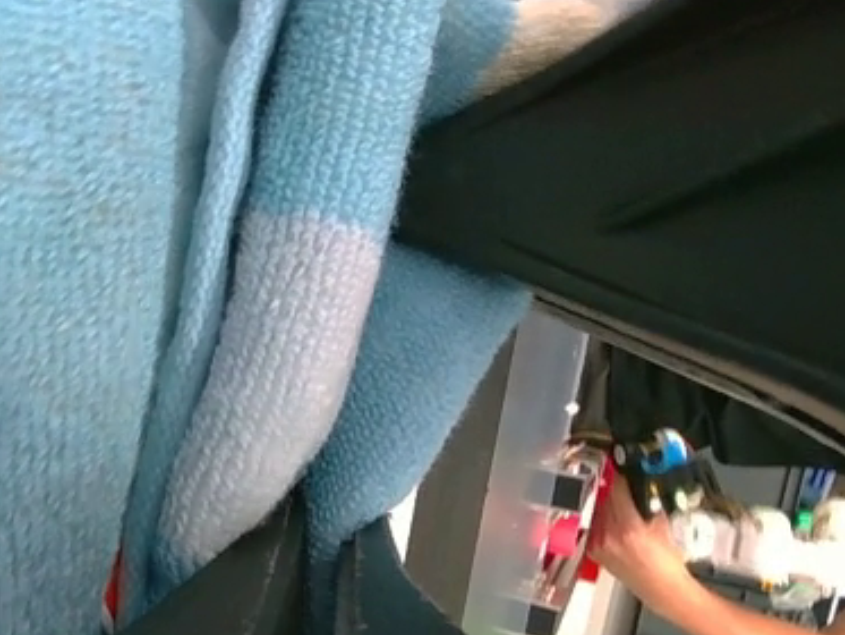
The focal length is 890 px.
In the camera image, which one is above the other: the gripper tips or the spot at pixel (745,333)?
the spot at pixel (745,333)
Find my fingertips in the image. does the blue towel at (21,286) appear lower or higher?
higher
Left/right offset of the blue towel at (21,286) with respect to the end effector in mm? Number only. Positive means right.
-27
